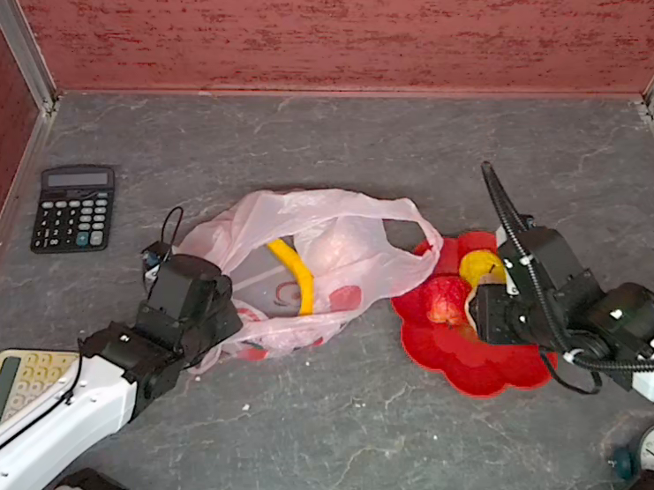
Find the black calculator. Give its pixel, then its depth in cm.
(74, 211), 103.9 cm
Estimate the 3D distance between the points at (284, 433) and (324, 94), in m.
0.638
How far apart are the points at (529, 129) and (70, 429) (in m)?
0.936
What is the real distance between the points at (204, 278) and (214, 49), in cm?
60.7
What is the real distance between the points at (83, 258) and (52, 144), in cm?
26.3
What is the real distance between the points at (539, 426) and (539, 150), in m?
0.494
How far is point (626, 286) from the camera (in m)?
0.589
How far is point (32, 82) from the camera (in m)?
1.222
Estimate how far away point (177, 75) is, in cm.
123.4
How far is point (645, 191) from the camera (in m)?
1.100
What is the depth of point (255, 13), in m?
1.120
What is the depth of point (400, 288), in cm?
92.3
